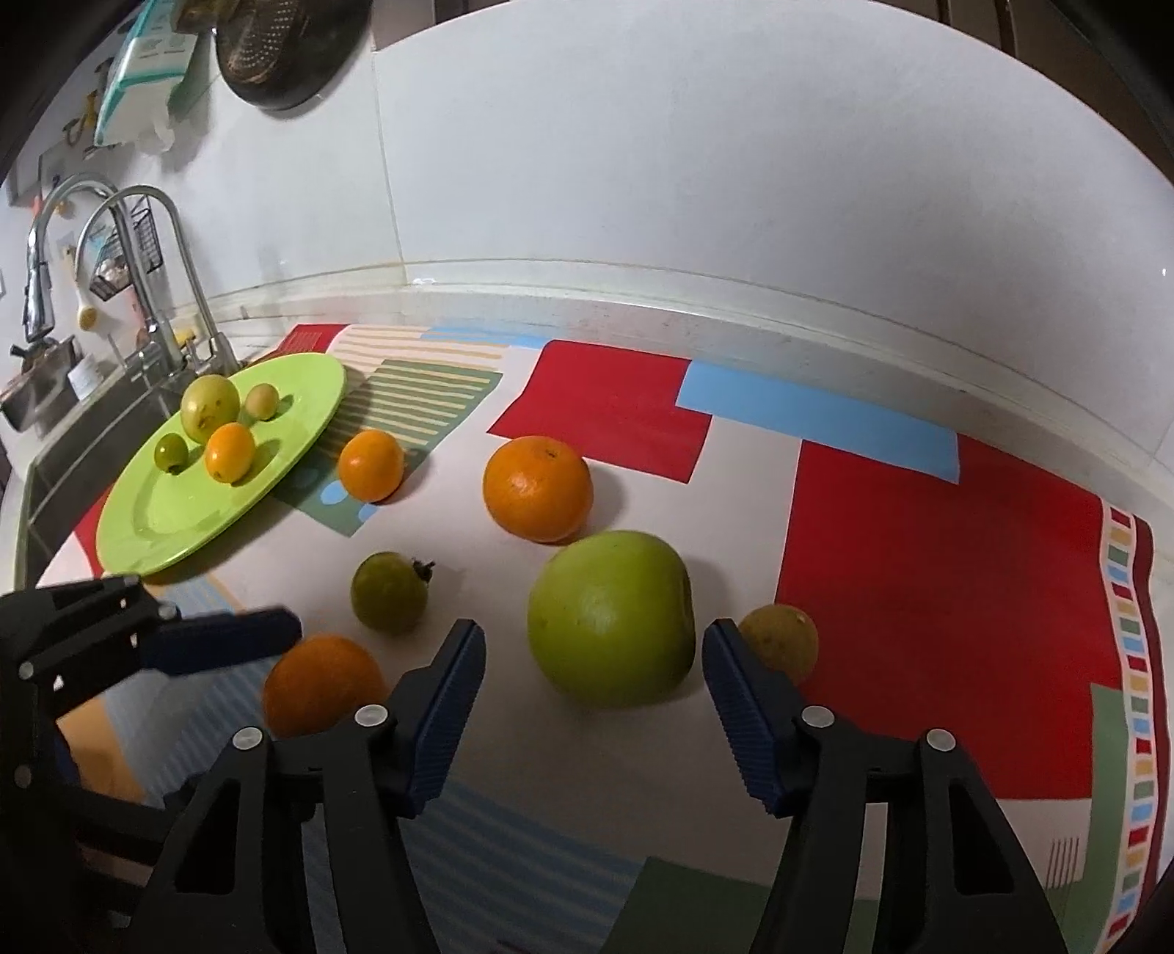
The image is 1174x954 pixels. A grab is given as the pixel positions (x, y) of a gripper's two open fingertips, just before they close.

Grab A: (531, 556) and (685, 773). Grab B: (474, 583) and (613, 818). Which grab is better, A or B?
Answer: A

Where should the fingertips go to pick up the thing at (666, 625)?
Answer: [[496, 646], [714, 635]]

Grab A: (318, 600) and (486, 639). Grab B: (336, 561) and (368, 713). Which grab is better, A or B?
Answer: A

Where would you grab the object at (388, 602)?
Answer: [[343, 646], [460, 562]]

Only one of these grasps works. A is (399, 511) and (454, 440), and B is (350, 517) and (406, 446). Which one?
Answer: B

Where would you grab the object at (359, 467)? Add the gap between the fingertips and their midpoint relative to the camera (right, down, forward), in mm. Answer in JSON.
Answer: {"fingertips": [[327, 506], [427, 454]], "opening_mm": 55, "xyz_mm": [-101, -12, 195]}

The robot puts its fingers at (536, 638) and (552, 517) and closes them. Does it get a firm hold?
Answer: No

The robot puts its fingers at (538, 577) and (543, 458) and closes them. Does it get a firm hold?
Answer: Yes

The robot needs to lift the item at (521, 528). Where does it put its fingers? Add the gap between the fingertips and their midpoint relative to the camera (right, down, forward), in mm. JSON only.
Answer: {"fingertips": [[439, 517], [647, 518]], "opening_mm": 82, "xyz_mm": [-21, 5, 172]}

